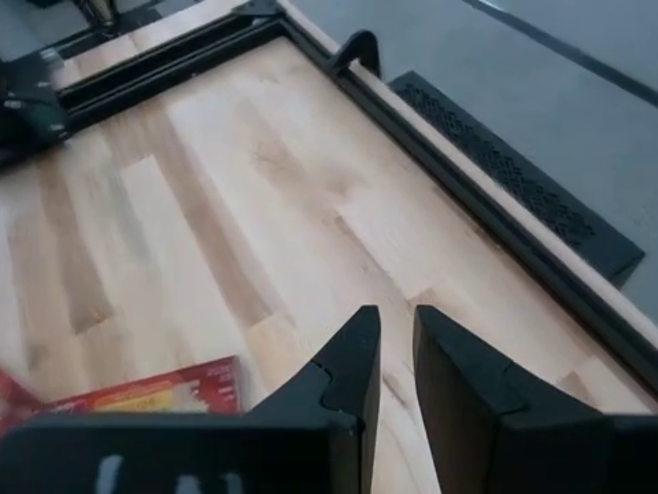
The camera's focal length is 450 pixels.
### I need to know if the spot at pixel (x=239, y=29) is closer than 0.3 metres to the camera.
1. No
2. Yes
1

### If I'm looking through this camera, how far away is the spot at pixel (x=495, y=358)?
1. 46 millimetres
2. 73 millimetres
2

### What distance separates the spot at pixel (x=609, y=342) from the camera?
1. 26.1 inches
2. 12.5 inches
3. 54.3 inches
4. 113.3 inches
2

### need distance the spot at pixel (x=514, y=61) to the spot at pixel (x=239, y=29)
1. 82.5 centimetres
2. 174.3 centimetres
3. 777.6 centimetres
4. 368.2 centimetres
2

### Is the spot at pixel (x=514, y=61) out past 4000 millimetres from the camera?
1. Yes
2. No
2

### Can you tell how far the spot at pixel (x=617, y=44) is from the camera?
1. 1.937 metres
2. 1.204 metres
1

